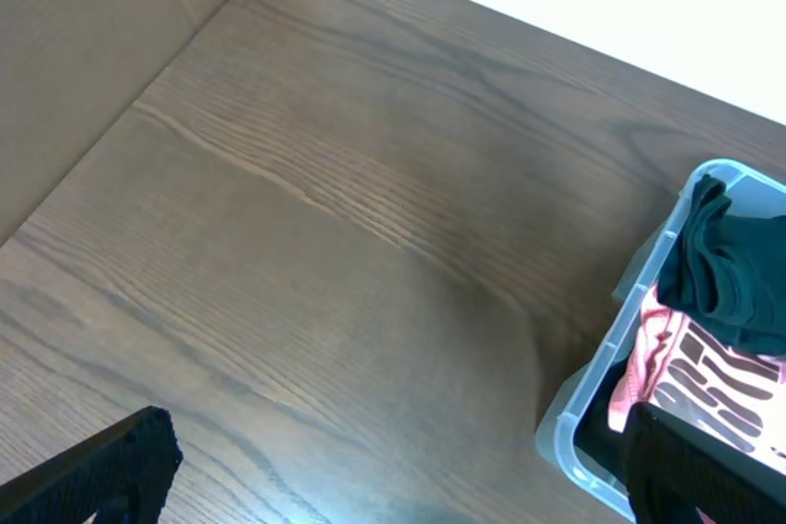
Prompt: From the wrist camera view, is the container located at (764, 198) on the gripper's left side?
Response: no

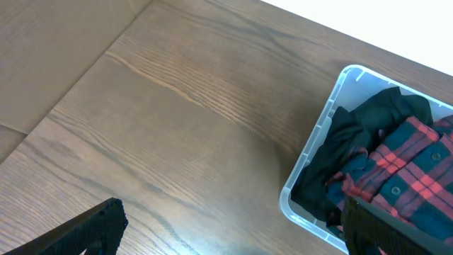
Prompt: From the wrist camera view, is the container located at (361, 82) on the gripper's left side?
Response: no

